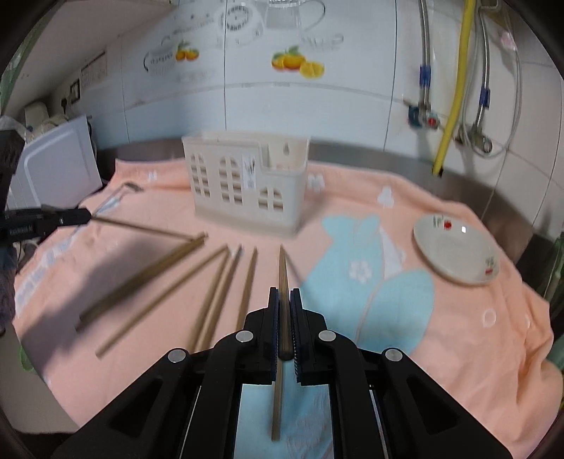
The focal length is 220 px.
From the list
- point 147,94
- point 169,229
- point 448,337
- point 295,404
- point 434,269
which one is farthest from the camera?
point 147,94

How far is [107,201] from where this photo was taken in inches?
15.31

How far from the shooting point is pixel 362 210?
403 mm

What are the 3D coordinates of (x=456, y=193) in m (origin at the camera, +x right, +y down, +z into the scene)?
(0.381, -0.101, 0.349)

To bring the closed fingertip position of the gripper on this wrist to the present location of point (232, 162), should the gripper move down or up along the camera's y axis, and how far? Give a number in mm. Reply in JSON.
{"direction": "up", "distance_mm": 141}

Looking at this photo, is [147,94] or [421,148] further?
[147,94]

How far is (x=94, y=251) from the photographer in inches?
11.20

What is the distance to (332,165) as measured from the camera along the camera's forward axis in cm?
39.3

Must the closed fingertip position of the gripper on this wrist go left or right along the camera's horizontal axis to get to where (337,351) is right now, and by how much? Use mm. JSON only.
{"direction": "right", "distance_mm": 18}

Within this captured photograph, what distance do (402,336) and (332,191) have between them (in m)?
0.302

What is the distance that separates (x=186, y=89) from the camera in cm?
36.4

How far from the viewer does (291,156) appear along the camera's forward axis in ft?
0.996

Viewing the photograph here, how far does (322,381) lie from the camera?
0.062m

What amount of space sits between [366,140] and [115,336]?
1.683 feet

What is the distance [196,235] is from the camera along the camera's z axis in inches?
12.99

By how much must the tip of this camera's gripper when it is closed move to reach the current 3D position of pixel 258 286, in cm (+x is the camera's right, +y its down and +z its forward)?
(-2.9, 1.9, 13.0)

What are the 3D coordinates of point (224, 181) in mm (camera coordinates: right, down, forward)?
(-82, -85, 301)

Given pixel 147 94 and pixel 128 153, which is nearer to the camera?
pixel 147 94

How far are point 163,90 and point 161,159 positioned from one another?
0.595 feet

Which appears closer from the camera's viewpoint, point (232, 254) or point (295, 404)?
point (295, 404)

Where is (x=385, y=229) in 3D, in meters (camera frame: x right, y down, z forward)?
(0.188, -0.019, 0.360)

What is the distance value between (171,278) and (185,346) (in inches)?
4.06

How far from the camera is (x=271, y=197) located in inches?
11.56

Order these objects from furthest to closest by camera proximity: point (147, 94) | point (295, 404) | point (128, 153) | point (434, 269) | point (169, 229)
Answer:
point (128, 153) → point (147, 94) → point (169, 229) → point (434, 269) → point (295, 404)

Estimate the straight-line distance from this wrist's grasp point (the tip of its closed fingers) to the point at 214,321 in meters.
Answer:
0.123

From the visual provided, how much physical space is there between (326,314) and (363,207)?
25.9 cm

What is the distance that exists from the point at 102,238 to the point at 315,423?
0.445m
